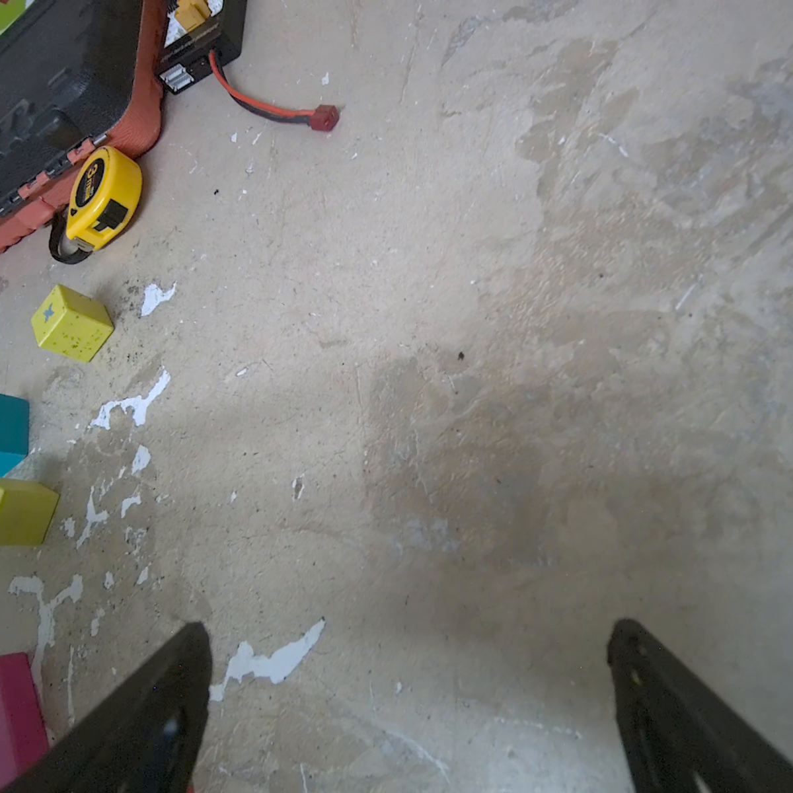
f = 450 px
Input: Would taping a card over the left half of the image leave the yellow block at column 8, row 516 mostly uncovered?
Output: no
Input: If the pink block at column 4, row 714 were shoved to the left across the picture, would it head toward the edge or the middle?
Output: the edge
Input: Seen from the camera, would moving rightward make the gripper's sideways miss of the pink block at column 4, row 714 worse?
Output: yes
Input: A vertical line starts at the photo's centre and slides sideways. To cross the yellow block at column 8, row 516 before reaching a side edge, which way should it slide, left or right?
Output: left
